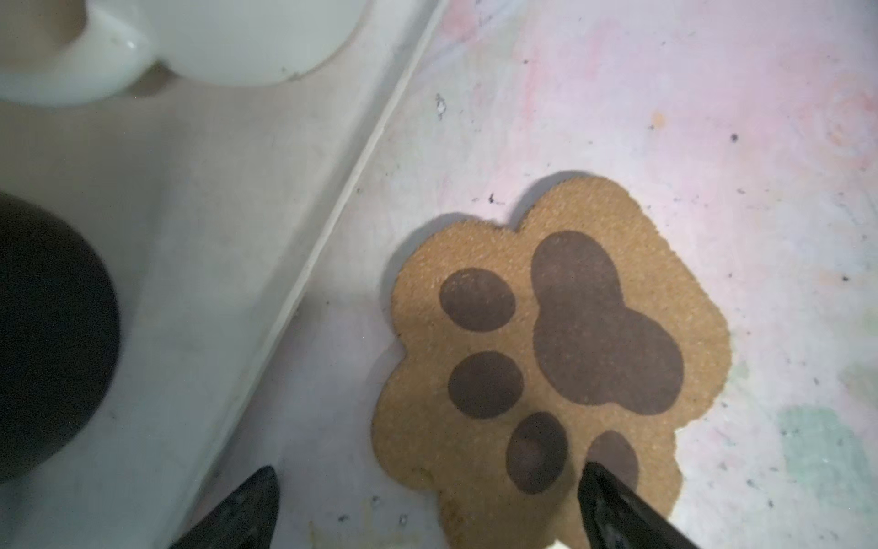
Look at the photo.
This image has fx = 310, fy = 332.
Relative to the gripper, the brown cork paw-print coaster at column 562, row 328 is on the right.
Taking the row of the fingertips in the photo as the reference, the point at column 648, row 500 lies below it.
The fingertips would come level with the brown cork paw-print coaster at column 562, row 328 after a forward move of 3 cm.
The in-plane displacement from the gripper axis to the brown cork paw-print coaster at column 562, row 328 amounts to 5 cm right and 3 cm up.
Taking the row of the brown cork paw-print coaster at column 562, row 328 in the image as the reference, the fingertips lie below it.
